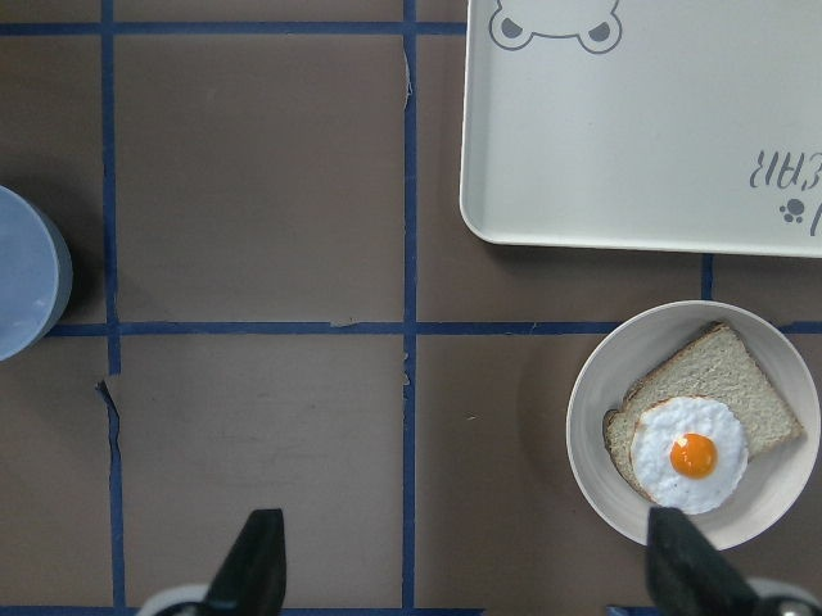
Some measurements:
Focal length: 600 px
Prompt: Do you know how far the fingertips are from the bread, in centimeters? No need to be exact. Say it as you would aloud.
Response: thirty-seven centimetres

